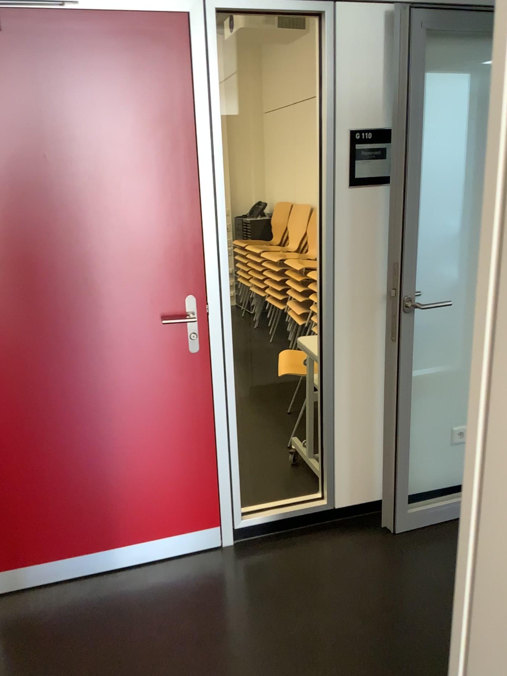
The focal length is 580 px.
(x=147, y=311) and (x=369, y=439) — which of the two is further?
(x=369, y=439)

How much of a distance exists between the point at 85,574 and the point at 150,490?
42 centimetres

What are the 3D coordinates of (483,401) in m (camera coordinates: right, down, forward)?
(0.30, 0.08, 0.75)

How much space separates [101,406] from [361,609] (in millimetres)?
1220

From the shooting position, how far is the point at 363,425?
2.56 m

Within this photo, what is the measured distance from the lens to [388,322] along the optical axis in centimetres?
240

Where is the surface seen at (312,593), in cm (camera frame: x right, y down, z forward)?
(23, 97, 221)

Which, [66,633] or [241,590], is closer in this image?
[66,633]

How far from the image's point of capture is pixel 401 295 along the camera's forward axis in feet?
7.83

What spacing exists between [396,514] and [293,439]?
804mm

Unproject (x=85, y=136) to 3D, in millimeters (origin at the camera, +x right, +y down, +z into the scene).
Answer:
(-565, -677, 1921)

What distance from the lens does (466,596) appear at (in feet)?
2.82

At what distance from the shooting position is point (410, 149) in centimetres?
218

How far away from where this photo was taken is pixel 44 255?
1.99 meters

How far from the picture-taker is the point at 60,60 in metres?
1.84

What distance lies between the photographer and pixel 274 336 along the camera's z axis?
15.6ft

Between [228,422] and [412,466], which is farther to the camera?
[412,466]

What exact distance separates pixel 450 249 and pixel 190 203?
3.76 ft

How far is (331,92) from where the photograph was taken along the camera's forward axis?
7.05 ft

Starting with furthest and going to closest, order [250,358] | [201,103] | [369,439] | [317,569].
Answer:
[250,358], [369,439], [317,569], [201,103]

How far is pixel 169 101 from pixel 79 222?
0.52m

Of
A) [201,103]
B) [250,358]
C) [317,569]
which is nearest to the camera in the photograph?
[201,103]

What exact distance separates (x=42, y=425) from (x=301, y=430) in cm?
153
